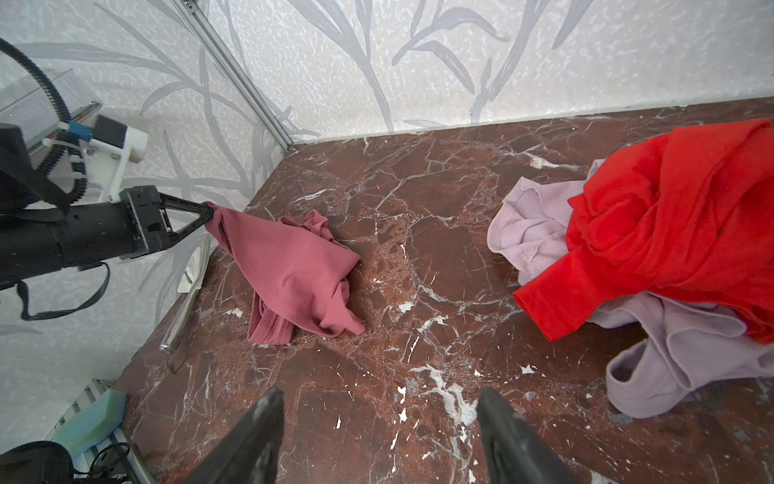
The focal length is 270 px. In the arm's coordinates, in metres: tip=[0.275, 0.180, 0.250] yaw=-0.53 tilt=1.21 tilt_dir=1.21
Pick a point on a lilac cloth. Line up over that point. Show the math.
Lilac cloth: at (697, 348)
Where the gripper would land: (476, 456)
Gap right in the picture ≈ 0.186 m
Gap up in the picture ≈ 0.054 m
Picture right, in the arm's axes = (cos(yaw), sin(yaw)) = (cos(-0.53), sin(-0.53)) = (0.863, -0.506)
Picture up, in the arm's axes = (-sin(yaw), cos(yaw)) = (0.506, 0.863)
Move = gap right × picture right + gap up × picture up = 0.186 × (0.863, -0.506) + 0.054 × (0.506, 0.863) = (0.188, -0.048) m
Target = tip + move = (0.275, 0.180) + (0.188, -0.048) = (0.463, 0.132) m
Distance to move = √(0.188² + (-0.048)²) = 0.194 m
Lined up before the move (within 0.02 m)? 0.194 ≥ 0.02, so no
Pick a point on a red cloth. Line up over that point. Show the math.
Red cloth: at (670, 230)
Where the gripper would land: (476, 456)
Gap right in the picture ≈ 0.192 m
Gap up in the picture ≈ 0.121 m
Picture right, in the arm's axes = (cos(yaw), sin(yaw)) = (cos(-0.53), sin(-0.53)) = (0.863, -0.506)
Picture up, in the arm's axes = (-sin(yaw), cos(yaw)) = (0.506, 0.863)
Move = gap right × picture right + gap up × picture up = 0.192 × (0.863, -0.506) + 0.121 × (0.506, 0.863) = (0.227, 0.007) m
Target = tip + move = (0.275, 0.180) + (0.227, 0.007) = (0.502, 0.187) m
Distance to move = √(0.227² + 0.007²) = 0.227 m
Lined up before the move (within 0.02 m)? 0.227 ≥ 0.02, so no
